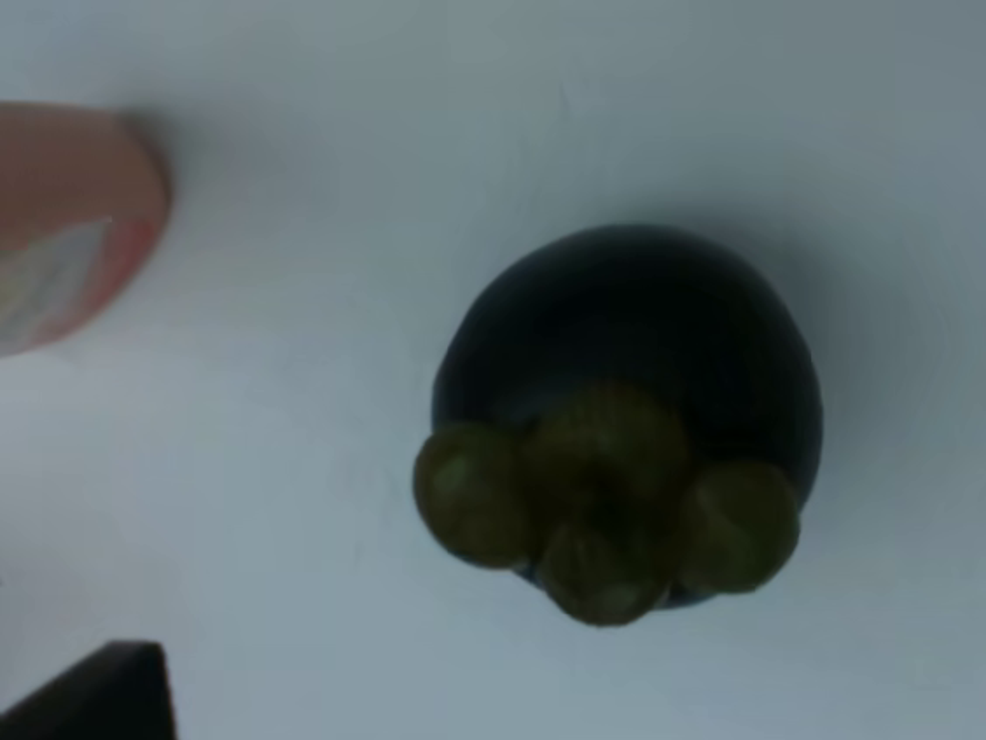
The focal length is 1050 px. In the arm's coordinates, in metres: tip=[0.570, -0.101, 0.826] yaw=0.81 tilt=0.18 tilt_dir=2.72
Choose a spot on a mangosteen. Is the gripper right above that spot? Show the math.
Mangosteen: at (623, 420)
Where the gripper would land: (602, 598)
Error right in the picture: about 0.003 m
Error up in the picture: about 0.025 m
Picture right, in the arm's axes = (cos(yaw), sin(yaw)) = (cos(0.81), sin(0.81)) = (0.689, 0.724)
Picture up, in the arm's axes = (-sin(yaw), cos(yaw)) = (-0.724, 0.689)
Move = error right * picture right + error up * picture up = 0.003 * (0.689, 0.724) + 0.025 * (-0.724, 0.689) = (-0.016, 0.019) m
Goal = tip + move = (0.570, -0.101) + (-0.016, 0.019) = (0.554, -0.082) m
Distance to move = sqrt((-0.016)^2 + 0.019^2) = 0.025 m
Lined up (within 0.02 m)? 0.025 >= 0.02, so no
